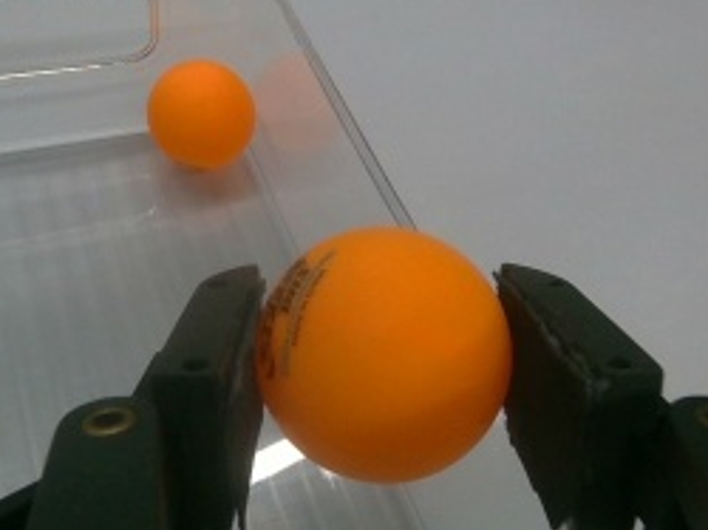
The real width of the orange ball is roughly 0.033 metres.
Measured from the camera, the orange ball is 0.071 metres away.
